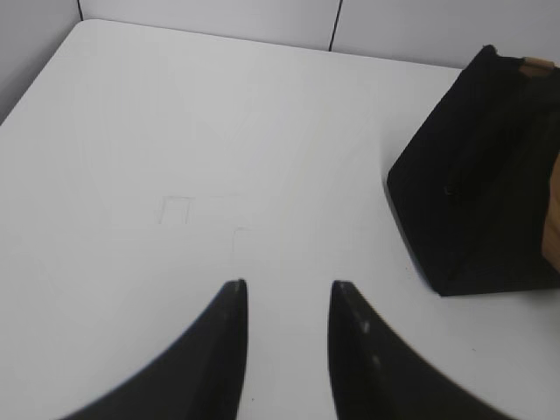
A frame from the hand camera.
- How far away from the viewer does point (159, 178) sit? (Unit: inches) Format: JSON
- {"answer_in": 19.3}
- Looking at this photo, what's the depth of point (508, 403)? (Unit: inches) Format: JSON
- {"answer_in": 13.9}
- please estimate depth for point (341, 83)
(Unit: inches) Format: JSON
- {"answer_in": 26.0}
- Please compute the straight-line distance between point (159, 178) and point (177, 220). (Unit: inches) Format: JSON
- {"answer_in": 2.6}
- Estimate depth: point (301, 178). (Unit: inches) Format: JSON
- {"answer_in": 20.2}
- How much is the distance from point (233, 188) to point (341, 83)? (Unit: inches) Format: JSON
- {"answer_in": 11.0}
